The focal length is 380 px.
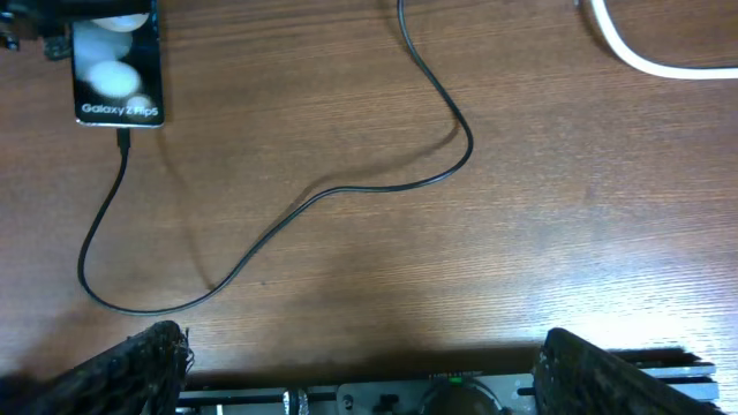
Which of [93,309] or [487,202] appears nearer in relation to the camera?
[487,202]

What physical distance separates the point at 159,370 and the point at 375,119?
11.50 inches

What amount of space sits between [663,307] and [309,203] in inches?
12.56

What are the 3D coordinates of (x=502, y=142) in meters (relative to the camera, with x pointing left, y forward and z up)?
(-0.121, 0.332, 0.057)

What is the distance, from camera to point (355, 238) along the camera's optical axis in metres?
0.344

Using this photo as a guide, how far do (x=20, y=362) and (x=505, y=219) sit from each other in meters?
0.501

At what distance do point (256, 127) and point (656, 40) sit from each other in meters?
0.363

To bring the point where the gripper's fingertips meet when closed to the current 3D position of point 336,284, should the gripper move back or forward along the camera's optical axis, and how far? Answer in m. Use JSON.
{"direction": "forward", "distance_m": 0.250}

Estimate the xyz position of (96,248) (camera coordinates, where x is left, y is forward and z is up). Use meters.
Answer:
(0.271, 0.373, -0.042)

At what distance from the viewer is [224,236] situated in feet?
1.174

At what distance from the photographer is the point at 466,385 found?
296 millimetres

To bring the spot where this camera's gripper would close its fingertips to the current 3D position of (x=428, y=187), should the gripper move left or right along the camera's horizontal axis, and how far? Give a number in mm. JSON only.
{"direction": "right", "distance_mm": 57}

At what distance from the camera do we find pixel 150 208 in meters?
0.368

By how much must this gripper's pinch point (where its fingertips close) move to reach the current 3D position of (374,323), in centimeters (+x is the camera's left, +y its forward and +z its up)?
(-0.8, 24.6, -7.1)

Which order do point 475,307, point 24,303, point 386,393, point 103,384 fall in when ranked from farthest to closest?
point 24,303 > point 475,307 > point 386,393 > point 103,384

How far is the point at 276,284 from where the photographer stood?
351 mm

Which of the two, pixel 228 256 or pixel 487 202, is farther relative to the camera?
pixel 228 256

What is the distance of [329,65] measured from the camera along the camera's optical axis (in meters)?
0.351

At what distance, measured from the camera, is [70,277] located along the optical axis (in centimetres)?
37.6

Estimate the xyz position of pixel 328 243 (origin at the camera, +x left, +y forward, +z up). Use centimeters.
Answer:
(3.5, 34.7, -3.4)

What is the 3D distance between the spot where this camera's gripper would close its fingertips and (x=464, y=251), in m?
0.254

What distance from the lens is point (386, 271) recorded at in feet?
1.117

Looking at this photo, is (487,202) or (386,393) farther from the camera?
(487,202)

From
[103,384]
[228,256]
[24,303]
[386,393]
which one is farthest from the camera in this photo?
[24,303]

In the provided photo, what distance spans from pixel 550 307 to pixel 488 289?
5.5cm

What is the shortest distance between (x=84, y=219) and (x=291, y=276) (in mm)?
223

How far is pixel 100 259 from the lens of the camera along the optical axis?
37.2 centimetres
